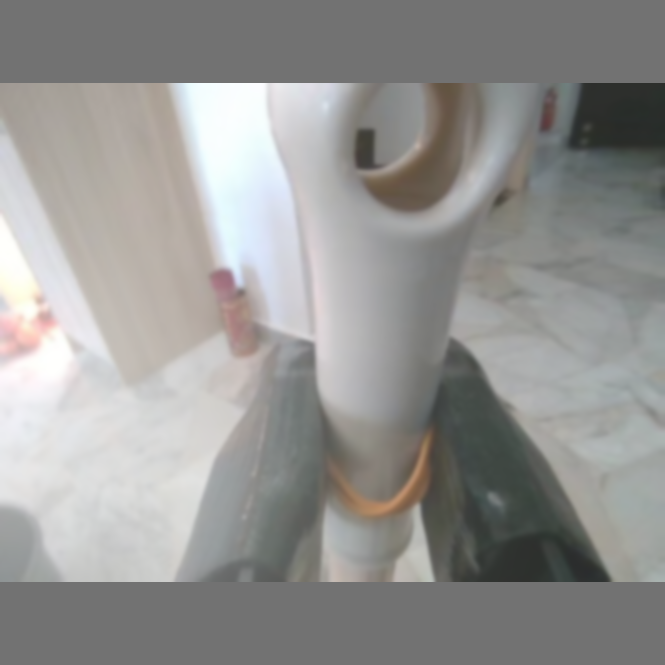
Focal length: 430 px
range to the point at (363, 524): 8.4 cm
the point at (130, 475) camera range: 108.6 cm
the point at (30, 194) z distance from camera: 106.0 cm
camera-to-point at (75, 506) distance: 102.4 cm
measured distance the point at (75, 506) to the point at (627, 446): 136.1 cm
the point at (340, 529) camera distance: 8.7 cm
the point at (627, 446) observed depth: 104.5 cm
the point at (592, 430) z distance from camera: 109.3 cm
